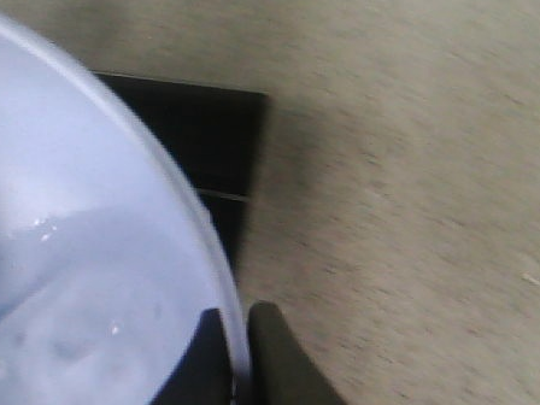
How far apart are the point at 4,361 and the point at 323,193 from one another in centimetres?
23.6

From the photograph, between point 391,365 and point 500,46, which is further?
point 500,46

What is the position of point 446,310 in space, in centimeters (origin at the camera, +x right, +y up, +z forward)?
(9.3, -5.7, 32.0)

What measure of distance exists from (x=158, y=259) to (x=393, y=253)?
0.722 feet

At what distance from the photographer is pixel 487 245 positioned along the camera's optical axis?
0.329 m

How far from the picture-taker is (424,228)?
33.8 centimetres

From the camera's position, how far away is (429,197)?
1.126ft

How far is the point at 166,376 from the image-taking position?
0.139 metres

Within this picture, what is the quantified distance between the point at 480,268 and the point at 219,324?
0.831 feet

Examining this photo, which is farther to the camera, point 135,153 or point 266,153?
point 266,153

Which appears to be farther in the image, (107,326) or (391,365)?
(391,365)

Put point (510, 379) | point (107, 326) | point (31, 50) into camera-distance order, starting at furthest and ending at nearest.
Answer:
point (510, 379), point (107, 326), point (31, 50)

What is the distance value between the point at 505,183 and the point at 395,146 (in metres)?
0.064

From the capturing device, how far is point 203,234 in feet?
0.416

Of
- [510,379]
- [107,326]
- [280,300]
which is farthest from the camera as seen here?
[280,300]

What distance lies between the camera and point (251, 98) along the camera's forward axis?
1.242ft

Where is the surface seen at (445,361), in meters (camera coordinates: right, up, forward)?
(0.090, -0.081, 0.311)

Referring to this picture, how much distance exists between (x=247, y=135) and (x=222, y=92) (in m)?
0.037

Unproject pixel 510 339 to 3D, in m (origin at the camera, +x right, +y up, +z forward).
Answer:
(0.122, -0.070, 0.310)

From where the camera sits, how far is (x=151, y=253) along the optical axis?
0.138m

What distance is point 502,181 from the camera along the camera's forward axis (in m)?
0.339

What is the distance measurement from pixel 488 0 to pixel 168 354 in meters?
0.326

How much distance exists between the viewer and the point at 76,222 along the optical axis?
14.4 centimetres
